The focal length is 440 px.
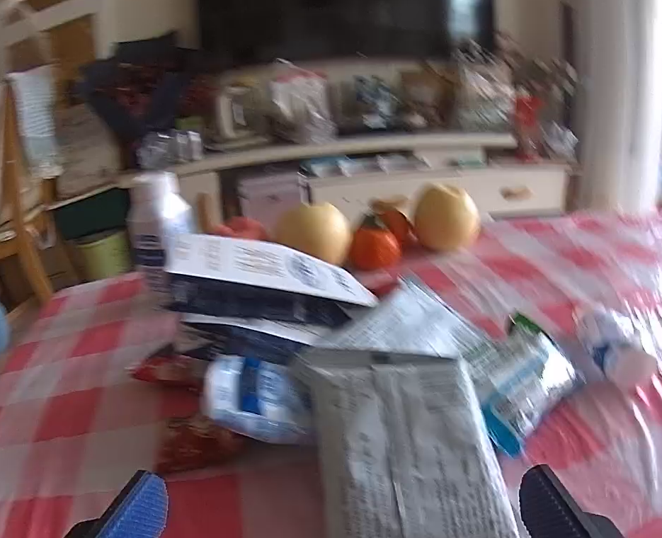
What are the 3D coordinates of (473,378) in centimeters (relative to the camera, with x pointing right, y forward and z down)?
(8.8, 25.3, 6.6)

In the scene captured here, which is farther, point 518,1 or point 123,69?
point 518,1

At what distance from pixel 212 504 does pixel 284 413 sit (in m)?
0.07

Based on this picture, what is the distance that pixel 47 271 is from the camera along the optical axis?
4.991 feet

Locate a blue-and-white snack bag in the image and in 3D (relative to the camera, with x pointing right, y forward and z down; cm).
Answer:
[521, 379], at (12.0, 24.9, 6.6)

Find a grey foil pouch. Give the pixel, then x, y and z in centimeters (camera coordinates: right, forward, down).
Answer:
(407,478), at (3.7, 19.1, 10.0)

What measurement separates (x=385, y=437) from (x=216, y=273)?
0.14 metres

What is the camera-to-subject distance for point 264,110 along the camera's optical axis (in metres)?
1.48

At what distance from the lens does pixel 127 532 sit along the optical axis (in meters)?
0.08

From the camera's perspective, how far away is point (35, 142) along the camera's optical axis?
1.11 meters

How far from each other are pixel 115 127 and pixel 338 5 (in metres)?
0.94

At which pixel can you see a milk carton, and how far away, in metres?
[267,277], 0.275 metres

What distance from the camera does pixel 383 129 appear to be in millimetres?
1559

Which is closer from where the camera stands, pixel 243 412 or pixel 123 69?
pixel 243 412

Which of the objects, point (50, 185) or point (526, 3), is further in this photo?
point (526, 3)

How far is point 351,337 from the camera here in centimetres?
27.4

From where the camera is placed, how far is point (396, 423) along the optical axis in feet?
0.70

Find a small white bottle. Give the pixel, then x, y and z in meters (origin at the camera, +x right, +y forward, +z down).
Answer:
(613, 343), at (0.214, 0.278, 0.048)

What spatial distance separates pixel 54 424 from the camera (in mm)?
282

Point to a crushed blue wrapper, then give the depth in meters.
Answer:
(252, 397), 0.231 meters

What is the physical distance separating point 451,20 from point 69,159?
159.3 centimetres

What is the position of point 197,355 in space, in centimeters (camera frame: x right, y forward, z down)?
(-8.8, 27.3, 5.5)
